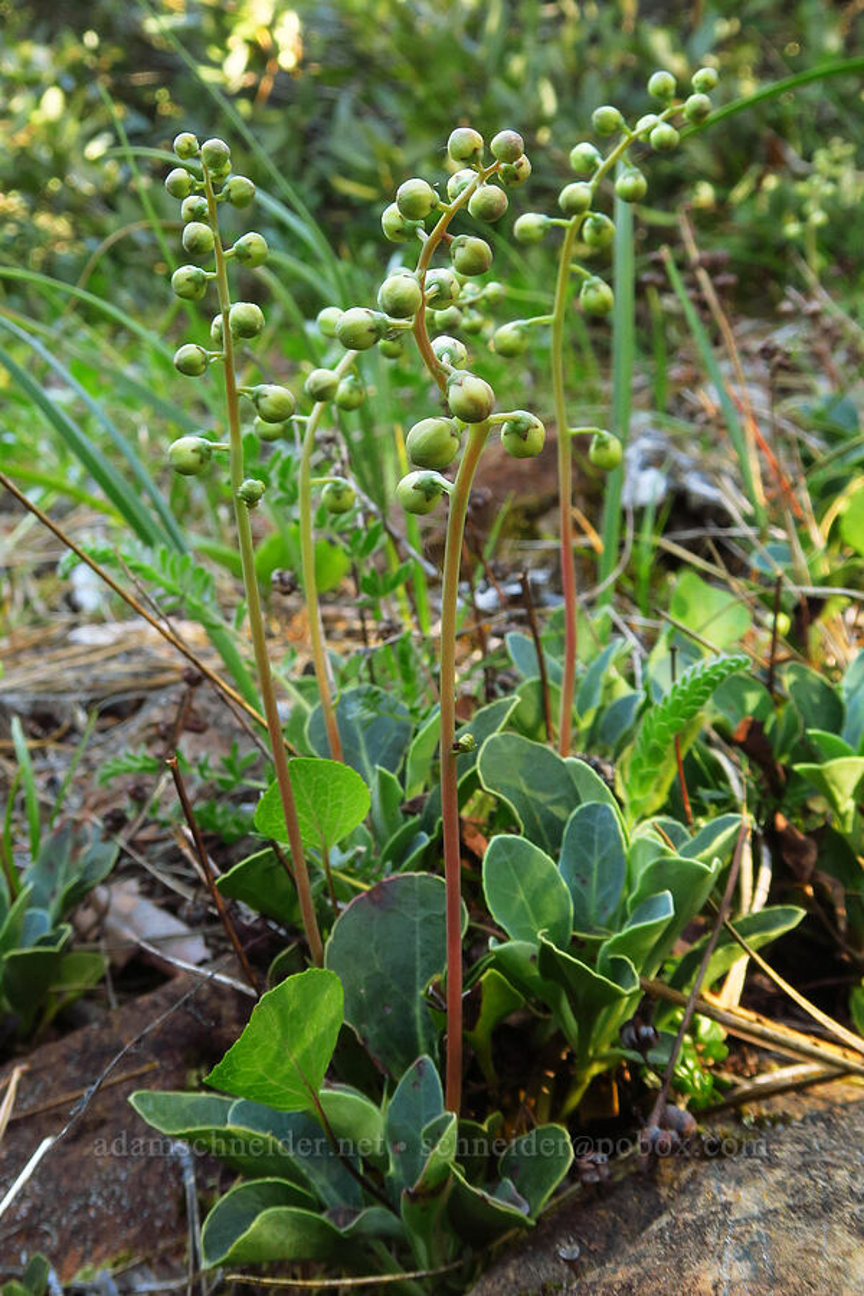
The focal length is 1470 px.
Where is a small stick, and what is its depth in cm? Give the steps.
Location: (209, 871)
Endpoints: (169, 756), (255, 992)
Size in the image = √((255 - 169)² + (992 - 756)²) = 251 px
True size ≈ 6.5 cm
Depth = focal length × true size / size in the image = 1470 × 6.5 / 251 = 38.1 cm
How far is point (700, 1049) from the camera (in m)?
0.391
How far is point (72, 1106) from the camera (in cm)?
42.8
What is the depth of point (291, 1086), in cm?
34.3
